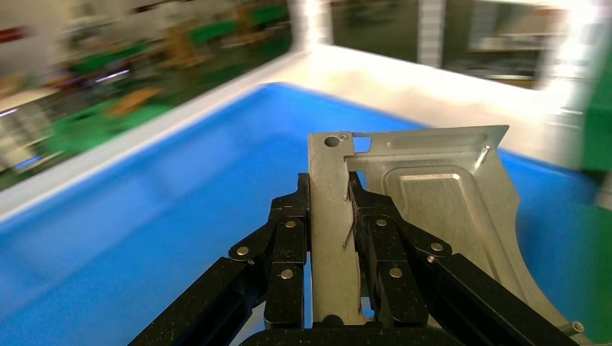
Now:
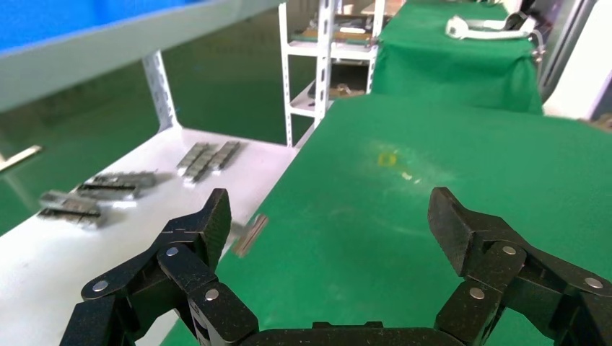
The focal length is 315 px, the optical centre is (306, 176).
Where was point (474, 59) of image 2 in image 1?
out of view
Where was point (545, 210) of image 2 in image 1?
out of view
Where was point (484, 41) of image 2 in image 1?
out of view
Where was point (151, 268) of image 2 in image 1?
on the gripper
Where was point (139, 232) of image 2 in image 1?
out of view
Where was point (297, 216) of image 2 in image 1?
out of view
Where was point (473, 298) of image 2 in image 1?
on the gripper
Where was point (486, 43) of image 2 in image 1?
out of view
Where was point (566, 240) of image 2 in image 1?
out of view
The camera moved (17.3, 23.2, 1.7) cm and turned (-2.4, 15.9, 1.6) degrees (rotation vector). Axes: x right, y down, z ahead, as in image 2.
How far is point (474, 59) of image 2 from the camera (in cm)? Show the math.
Same point in image 1: out of view, so can't triangulate
Depth ≈ 116.7 cm
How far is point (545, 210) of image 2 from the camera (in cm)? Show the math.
Same point in image 1: out of view, so can't triangulate
Depth ≈ 45.8 cm
